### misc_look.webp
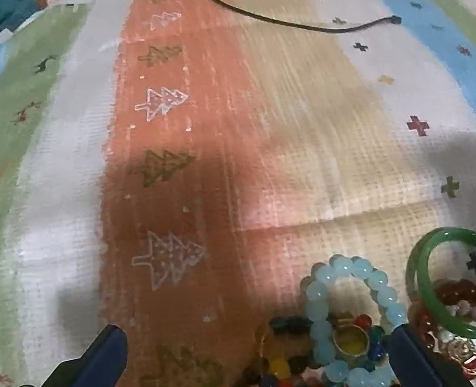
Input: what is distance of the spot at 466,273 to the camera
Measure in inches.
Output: 6.3 inches
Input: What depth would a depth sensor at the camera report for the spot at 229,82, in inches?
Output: 9.8 inches
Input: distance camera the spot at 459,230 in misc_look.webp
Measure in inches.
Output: 6.8 inches
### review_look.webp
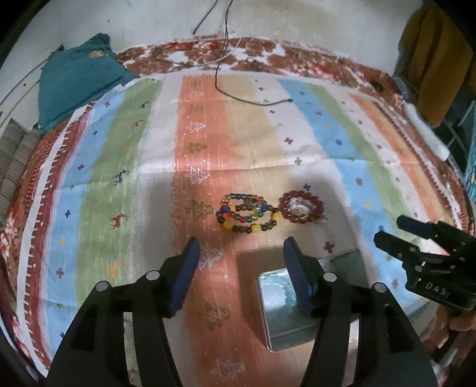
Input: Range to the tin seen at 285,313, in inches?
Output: 8.1 inches
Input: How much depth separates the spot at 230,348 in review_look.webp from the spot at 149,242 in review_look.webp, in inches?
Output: 2.4 inches
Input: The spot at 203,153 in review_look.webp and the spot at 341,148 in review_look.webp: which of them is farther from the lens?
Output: the spot at 341,148 in review_look.webp
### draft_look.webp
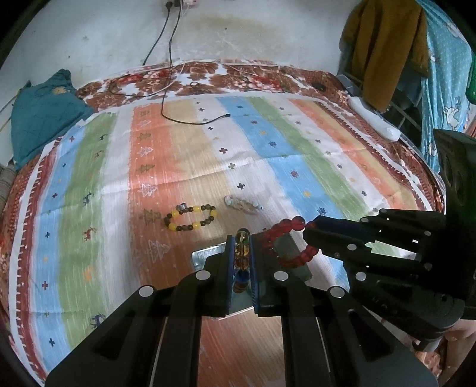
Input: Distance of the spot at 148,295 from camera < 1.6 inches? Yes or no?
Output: no
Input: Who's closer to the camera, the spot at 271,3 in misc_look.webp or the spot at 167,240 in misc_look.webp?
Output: the spot at 167,240 in misc_look.webp
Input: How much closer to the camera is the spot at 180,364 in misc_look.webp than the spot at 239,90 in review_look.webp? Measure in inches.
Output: 12.3 inches
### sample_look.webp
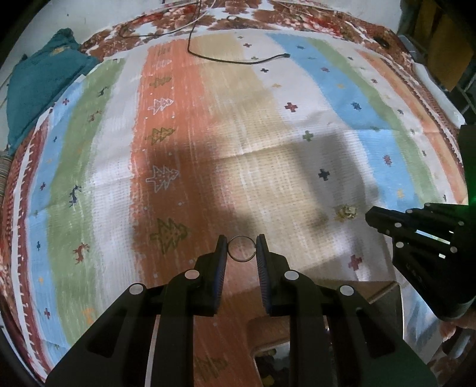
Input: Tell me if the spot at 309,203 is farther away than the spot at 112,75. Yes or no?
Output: no
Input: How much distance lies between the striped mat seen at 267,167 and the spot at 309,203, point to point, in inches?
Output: 2.5 inches
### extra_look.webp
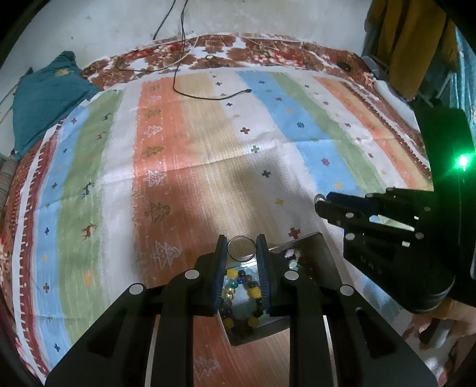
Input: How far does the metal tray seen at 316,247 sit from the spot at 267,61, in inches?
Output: 30.0 inches
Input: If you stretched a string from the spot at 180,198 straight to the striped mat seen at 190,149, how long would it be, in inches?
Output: 4.2 inches
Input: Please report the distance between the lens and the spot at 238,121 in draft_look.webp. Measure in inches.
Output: 21.1 inches
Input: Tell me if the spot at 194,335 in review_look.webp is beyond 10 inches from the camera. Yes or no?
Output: no
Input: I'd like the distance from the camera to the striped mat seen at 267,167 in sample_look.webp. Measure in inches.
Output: 8.2 inches
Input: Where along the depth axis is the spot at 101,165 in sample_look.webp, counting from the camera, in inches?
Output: 7.6 inches
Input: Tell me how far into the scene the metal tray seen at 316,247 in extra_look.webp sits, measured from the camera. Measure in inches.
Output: 8.4 inches
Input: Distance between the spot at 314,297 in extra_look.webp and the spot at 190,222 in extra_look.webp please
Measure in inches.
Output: 8.7 inches
